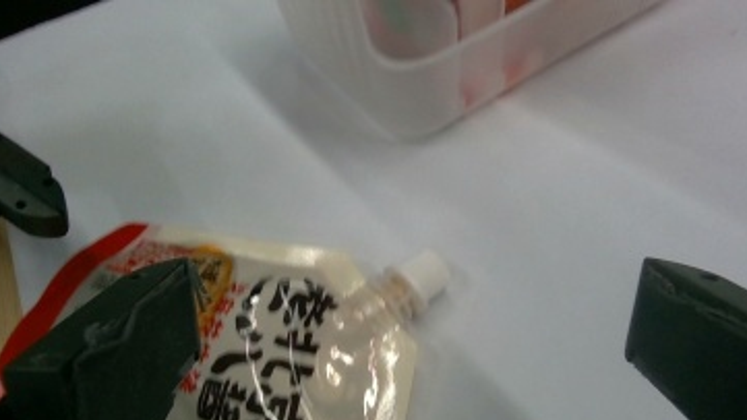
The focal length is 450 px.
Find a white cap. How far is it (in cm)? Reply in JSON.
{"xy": [423, 272], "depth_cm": 16.7}
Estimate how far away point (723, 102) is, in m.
0.211
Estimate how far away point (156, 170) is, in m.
0.245
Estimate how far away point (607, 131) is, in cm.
21.2
